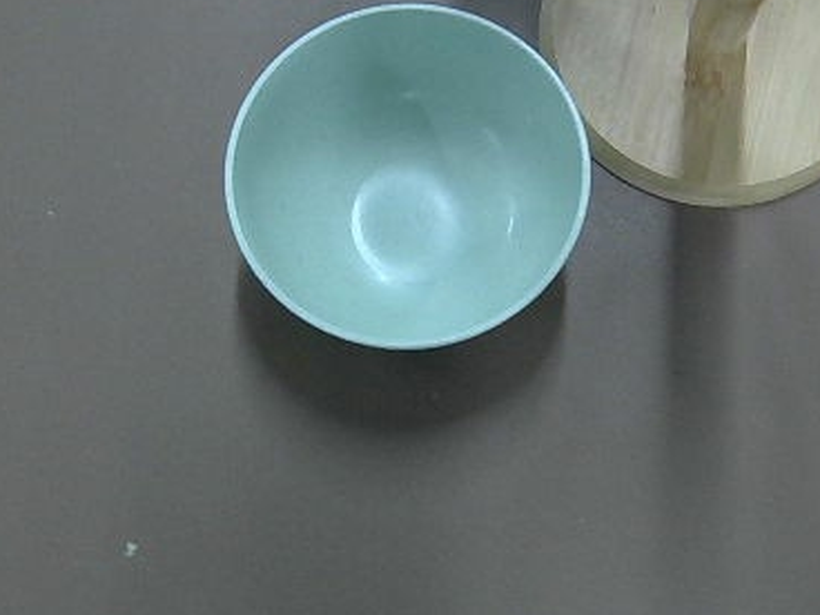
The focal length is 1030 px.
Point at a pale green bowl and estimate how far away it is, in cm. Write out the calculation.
Position in the image: (411, 166)
Endpoints: (281, 301), (532, 51)
Span in pixels = sqrt((532 - 281)**2 + (301 - 51)**2) = 354 px
Physical span ~ 13.3 cm
Depth = focal length * physical span / span in pixels = 1030 * 13.3 / 354 = 38.7 cm
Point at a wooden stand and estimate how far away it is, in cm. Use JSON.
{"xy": [716, 16], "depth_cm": 40.7}
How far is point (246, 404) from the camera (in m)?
0.419
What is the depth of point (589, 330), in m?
0.422
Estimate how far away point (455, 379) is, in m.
0.419
